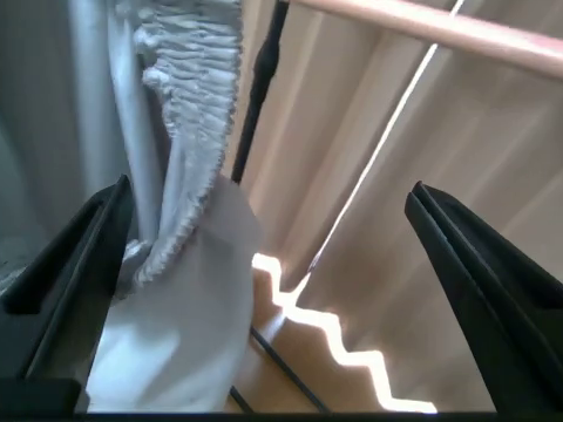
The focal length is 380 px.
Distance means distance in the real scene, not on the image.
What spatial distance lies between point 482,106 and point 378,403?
80.0 centimetres

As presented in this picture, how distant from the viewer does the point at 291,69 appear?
2.434ft

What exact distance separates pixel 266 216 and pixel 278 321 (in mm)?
325

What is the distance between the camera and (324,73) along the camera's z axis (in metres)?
0.691

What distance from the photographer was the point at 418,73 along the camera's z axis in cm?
61.4

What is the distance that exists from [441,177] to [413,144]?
7.4cm

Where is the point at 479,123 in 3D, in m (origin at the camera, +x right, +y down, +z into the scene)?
(0.299, -0.133, 0.607)

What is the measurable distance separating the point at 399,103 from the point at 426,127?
59mm

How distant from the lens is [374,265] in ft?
2.884

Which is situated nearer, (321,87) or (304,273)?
(321,87)

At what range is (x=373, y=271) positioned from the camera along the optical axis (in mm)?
893

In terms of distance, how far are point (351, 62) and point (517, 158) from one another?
0.971 feet

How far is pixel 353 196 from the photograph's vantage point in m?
0.812

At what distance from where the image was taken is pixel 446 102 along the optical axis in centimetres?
61.5

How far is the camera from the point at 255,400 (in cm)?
96.9

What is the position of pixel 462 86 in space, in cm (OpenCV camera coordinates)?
(26.8, -18.6, 59.1)

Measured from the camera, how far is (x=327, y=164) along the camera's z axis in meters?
0.799

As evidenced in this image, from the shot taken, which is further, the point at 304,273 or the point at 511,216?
the point at 304,273

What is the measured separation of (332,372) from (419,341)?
0.262m

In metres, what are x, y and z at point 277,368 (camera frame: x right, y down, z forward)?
(-0.013, 0.427, 1.028)

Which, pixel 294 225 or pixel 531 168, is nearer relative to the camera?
pixel 531 168
